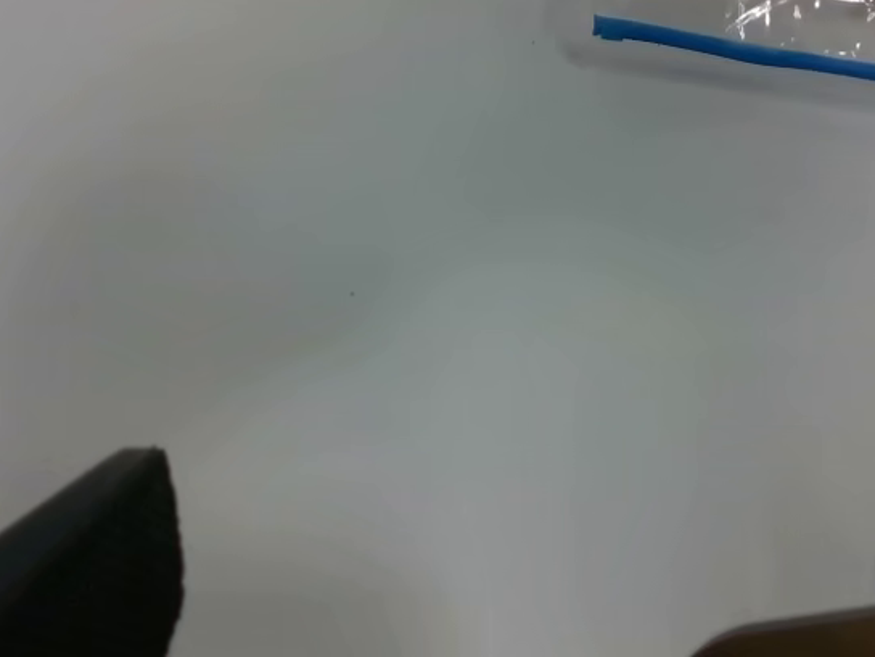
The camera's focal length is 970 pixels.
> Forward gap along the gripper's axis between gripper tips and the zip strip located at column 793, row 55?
About 36.8 centimeters.
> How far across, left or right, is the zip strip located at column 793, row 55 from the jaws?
13.3 centimeters to the right.
